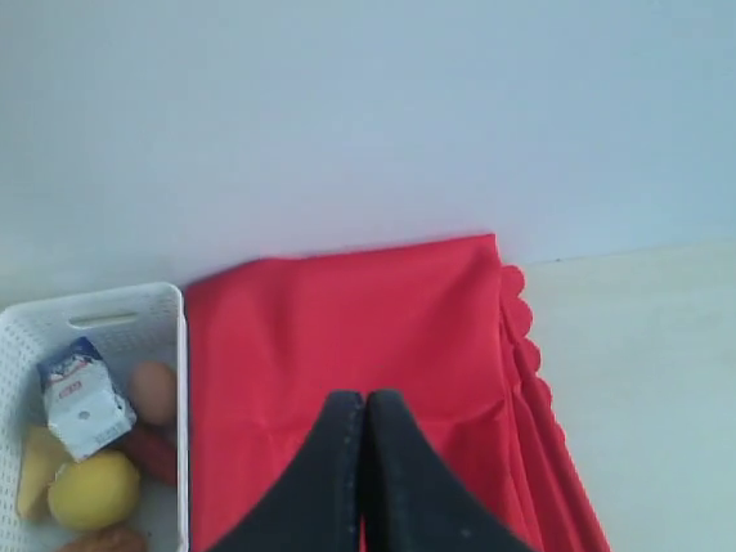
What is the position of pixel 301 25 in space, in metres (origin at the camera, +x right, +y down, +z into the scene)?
(-0.037, -0.139, 0.349)

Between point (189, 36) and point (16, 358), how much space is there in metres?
0.321

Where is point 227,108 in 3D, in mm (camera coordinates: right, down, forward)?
(-88, -104, 393)

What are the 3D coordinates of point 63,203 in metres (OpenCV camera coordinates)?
(-0.218, -0.052, 0.454)

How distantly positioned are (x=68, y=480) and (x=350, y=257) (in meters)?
0.274

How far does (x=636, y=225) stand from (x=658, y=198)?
4.1cm

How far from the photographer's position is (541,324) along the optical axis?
57.8cm

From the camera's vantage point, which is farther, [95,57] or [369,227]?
[369,227]

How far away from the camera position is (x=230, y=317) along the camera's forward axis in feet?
1.750

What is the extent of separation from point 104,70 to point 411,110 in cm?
18.6

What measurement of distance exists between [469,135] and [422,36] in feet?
0.314

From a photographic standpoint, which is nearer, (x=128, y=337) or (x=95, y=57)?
(x=95, y=57)

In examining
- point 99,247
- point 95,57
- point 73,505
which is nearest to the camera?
point 95,57

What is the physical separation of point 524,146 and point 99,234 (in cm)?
32.7

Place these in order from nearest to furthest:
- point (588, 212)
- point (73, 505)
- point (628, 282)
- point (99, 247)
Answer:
point (73, 505)
point (99, 247)
point (588, 212)
point (628, 282)

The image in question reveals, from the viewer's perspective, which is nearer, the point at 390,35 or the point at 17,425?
the point at 390,35

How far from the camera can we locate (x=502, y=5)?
0.353 meters

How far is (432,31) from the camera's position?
0.362 meters

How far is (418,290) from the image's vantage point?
0.537 m

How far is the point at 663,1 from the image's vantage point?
14.35 inches

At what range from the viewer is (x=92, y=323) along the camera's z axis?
0.534 metres

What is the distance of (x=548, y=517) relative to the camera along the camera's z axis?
48.2 centimetres

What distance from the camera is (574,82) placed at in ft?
1.347
